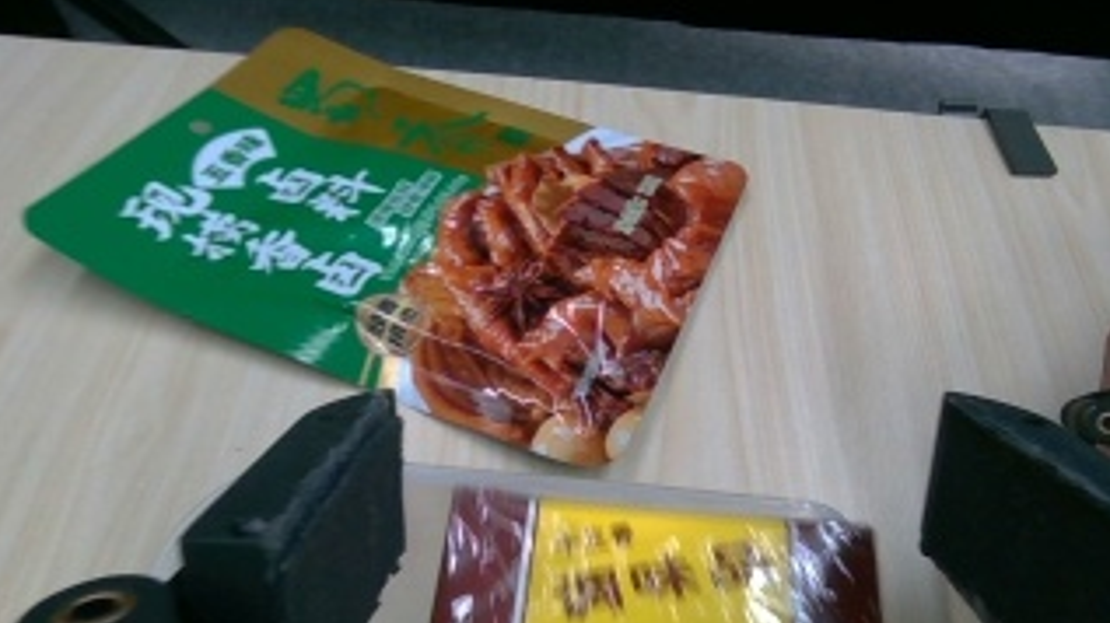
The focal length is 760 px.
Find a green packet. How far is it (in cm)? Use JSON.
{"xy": [446, 243], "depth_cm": 29.0}
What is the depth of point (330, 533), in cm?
7.3
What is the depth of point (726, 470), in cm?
25.1
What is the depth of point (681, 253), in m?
0.298
